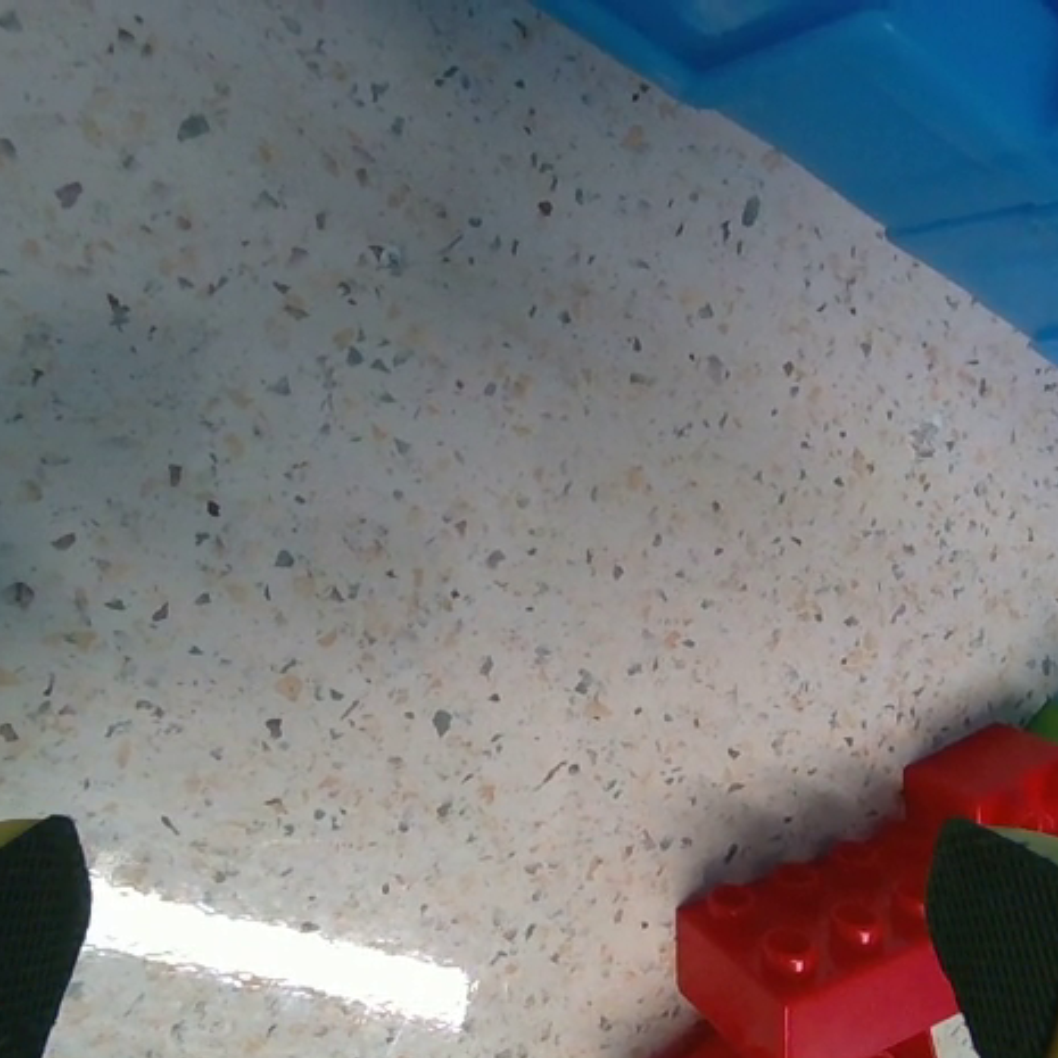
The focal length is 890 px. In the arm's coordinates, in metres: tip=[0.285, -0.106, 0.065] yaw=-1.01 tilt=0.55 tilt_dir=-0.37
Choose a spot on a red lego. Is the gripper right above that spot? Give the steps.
Red lego: pixel (1004, 774)
Going straight down, the gripper lands at: (357, 710)
Error right in the picture ≈ 0.138 m
Error up in the picture ≈ -0.029 m
Picture right, in the arm's axes = (cos(yaw), sin(yaw)) = (cos(-1.01), sin(-1.01)) = (0.532, -0.847)
Picture up, in the arm's axes = (-sin(yaw), cos(yaw)) = (0.847, 0.532)
Move = error right × picture right + error up × picture up = 0.138 × (0.532, -0.847) + (-0.029) × (0.847, 0.532) = (0.049, -0.132) m
New position = tip + move = (0.285, -0.106) + (0.049, -0.132) = (0.334, -0.238) m
Distance to move = √(0.049² + (-0.132)²) = 0.141 m
Lined up (within 0.02 m)? 0.141 ≥ 0.02, so no
